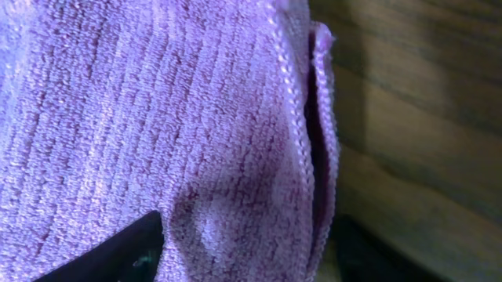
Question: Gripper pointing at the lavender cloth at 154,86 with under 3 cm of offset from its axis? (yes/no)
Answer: no

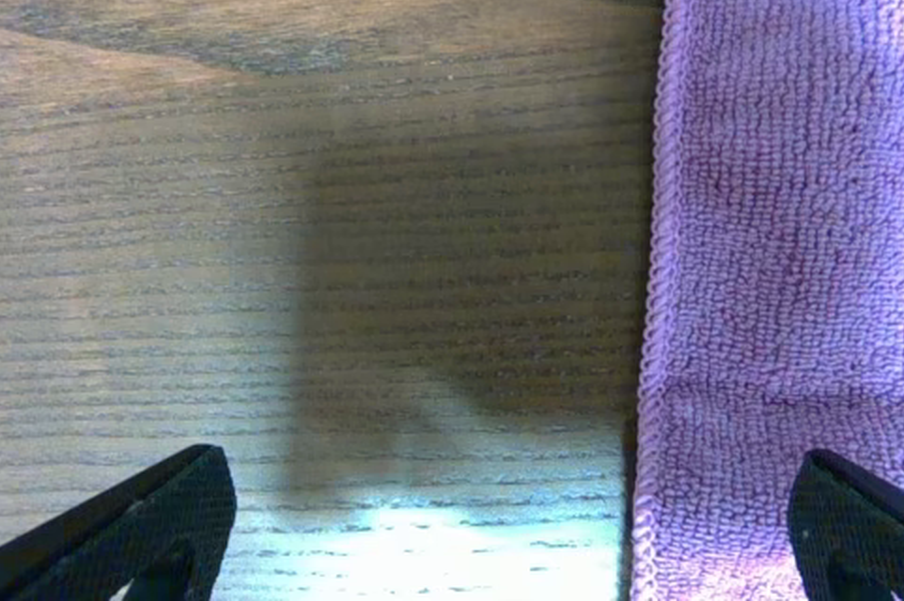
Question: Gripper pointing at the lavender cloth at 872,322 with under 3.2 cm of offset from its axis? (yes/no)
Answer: no

